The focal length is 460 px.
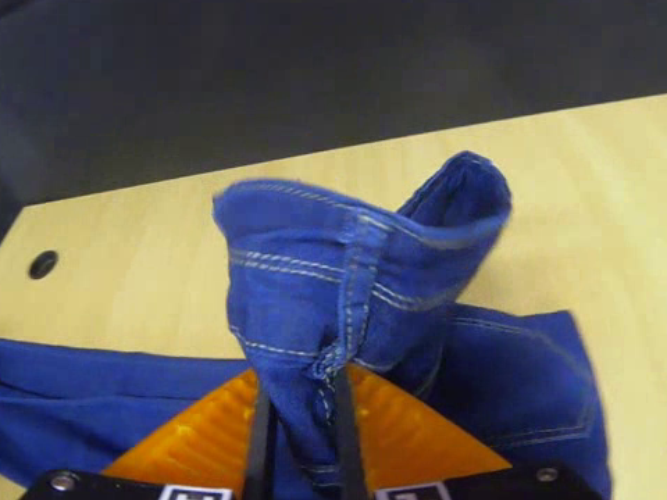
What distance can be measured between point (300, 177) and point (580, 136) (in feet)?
1.121

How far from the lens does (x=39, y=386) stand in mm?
355

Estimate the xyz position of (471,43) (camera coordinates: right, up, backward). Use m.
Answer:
(0.138, 0.216, -0.369)

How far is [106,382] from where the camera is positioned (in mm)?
354

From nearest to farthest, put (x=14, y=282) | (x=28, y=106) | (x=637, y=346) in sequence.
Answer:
(x=637, y=346) < (x=28, y=106) < (x=14, y=282)

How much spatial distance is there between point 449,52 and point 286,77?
16.4 cm

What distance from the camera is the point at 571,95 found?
0.435 m

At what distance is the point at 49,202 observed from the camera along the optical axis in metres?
0.609

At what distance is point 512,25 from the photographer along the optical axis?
1.134ft

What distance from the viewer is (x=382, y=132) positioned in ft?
1.614

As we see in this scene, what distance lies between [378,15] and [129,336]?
422 mm

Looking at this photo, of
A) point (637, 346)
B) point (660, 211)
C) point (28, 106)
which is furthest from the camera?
point (28, 106)

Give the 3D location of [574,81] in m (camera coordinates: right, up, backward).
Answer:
(0.276, 0.199, -0.413)

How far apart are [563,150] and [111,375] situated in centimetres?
53.3

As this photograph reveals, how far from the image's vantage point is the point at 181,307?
426 mm

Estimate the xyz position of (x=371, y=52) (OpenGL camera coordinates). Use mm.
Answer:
(39, 208, -379)

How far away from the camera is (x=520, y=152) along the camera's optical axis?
1.507 ft

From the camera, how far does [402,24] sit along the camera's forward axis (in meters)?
0.347

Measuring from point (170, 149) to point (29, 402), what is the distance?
366 millimetres

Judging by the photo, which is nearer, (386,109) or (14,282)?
(386,109)

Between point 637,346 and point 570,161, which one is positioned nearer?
point 637,346

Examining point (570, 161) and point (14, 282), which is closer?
point (570, 161)

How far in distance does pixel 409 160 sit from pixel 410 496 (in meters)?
0.460
